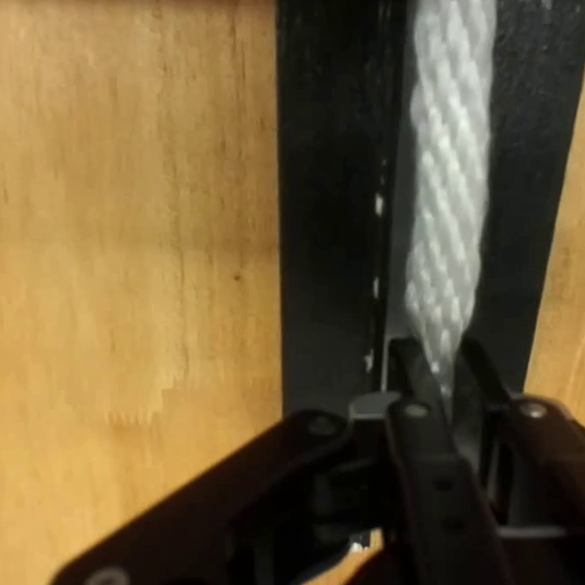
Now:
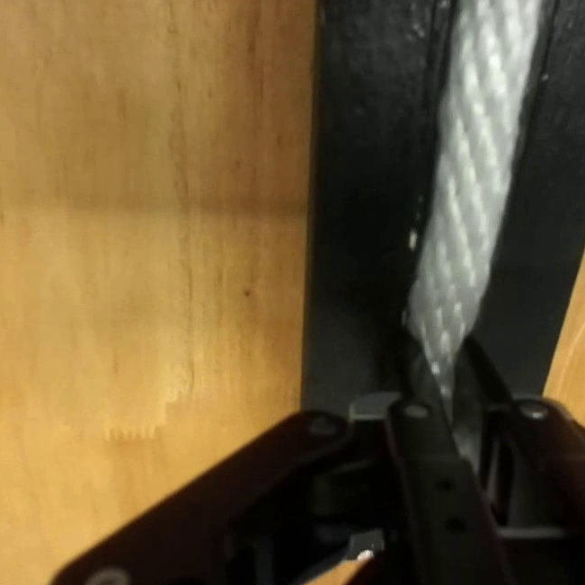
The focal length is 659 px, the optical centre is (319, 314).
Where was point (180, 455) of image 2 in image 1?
[177, 443]
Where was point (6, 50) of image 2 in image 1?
[8, 37]
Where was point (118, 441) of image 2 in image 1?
[116, 425]
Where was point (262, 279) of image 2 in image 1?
[252, 263]
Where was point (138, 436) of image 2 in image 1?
[136, 421]
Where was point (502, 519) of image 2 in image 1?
on the gripper
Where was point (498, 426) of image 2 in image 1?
on the gripper
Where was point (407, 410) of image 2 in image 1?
on the gripper
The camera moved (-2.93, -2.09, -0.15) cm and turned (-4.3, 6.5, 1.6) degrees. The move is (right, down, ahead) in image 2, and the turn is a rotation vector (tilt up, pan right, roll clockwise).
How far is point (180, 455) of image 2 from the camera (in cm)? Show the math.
Match in image 1: (177, 443)
Lens distortion: small
Corrected for the turn = (177, 443) rotated by (4.3, -6.5, -1.6) degrees = (102, 400)
Disparity in x = 102 − 180 = -78 px
Pixels from centre = 102 − 319 = -217 px
Depth = (focal length × move right − pixels from centre × move ahead) / disparity = (659 × (-2.93) − (-217) × (-0.15)) / (-78) = (-1930.87 − 32.55) / (-78) = -1963.42 / (-78) = 25.2 cm
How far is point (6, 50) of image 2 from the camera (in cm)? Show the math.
Match in image 1: (8, 37)
Lens distortion: small
Corrected for the turn = (8, 37) rotated by (4.3, -6.5, -1.6) degrees = (-112, -33)
Disparity in x = -112 − 6 = -118 px
Pixels from centre = -112 − 319 = -431 px
Depth = (focal length × move right − pixels from centre × move ahead) / disparity = (659 × (-2.93) − (-431) × (-0.15)) / (-118) = (-1930.87 − 64.65) / (-118) = -1995.52 / (-118) = 16.9 cm
